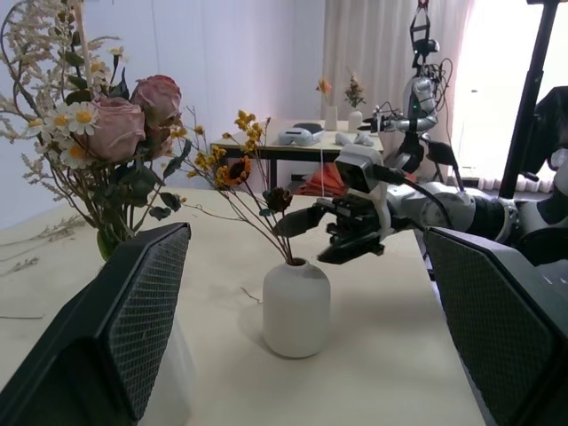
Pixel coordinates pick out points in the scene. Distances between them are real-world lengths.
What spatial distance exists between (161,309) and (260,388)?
296 mm

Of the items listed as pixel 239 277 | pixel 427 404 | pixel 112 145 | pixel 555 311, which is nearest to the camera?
pixel 555 311

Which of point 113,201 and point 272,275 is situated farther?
point 272,275

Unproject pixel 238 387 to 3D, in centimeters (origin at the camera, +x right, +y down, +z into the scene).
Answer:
(-4.2, 16.7, 33.9)

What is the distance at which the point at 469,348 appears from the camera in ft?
0.260

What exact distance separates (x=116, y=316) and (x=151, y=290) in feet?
0.046

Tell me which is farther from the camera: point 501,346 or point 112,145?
point 112,145

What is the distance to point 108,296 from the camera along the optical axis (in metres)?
0.064

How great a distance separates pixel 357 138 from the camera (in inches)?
57.09

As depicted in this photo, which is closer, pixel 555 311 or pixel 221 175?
pixel 555 311

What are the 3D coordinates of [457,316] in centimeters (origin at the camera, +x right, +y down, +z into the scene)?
(4.3, 2.5, 8.5)

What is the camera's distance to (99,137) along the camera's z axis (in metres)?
0.224

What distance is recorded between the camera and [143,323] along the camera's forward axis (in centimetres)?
7.1

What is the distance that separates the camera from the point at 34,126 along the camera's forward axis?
22.5cm

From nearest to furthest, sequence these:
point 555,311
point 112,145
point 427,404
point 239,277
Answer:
point 555,311, point 112,145, point 427,404, point 239,277

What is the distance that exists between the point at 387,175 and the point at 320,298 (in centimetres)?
14.0

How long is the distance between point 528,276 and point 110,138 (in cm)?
23.3

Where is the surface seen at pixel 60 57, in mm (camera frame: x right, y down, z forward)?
(-150, -108, 236)

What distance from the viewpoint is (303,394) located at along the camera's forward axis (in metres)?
0.330

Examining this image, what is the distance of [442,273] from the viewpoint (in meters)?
0.091

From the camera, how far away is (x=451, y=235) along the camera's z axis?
8.8 cm

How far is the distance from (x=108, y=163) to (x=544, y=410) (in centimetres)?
25.2

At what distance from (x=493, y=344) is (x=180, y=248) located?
7.7cm
